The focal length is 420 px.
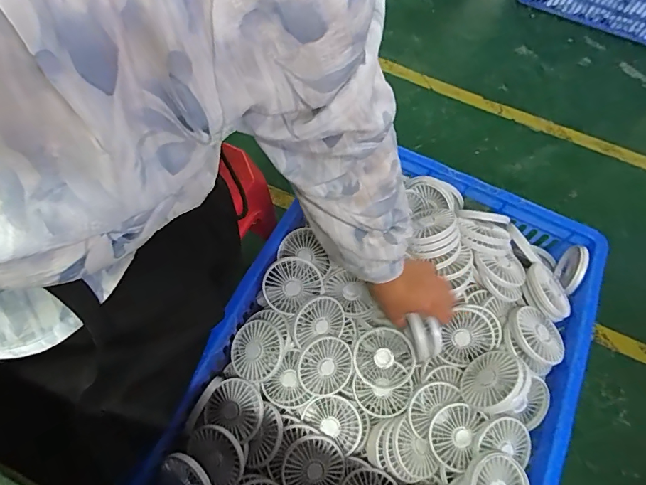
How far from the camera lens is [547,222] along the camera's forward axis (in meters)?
0.716

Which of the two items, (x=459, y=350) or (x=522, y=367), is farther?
(x=459, y=350)

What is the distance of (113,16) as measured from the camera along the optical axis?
0.531 ft

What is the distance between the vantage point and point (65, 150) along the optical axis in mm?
183

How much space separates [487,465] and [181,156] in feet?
1.734

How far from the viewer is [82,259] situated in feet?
0.771

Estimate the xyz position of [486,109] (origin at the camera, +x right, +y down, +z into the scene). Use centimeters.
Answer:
(49.9, -40.8, 135.0)

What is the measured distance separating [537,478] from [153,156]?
0.586 metres

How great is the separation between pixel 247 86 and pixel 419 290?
0.402 metres

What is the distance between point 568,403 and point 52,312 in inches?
24.02

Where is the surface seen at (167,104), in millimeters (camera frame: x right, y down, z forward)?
(-72, -63, 194)

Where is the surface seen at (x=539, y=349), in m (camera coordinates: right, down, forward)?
(0.297, 0.149, 0.597)

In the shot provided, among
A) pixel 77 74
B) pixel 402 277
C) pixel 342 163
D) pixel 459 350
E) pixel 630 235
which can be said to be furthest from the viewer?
pixel 630 235

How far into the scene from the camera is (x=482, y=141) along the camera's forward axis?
1.280 meters

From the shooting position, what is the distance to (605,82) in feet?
4.725

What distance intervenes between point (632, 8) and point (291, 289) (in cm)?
159.9

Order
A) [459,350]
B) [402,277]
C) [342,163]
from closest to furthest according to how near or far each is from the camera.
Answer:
[342,163] < [402,277] < [459,350]

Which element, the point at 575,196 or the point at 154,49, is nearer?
the point at 154,49

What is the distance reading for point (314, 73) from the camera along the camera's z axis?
0.212 meters

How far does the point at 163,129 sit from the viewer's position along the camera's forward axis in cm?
20.4

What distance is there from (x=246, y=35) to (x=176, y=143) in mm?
61

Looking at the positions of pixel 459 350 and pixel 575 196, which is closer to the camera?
pixel 459 350

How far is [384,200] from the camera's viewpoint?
0.416m
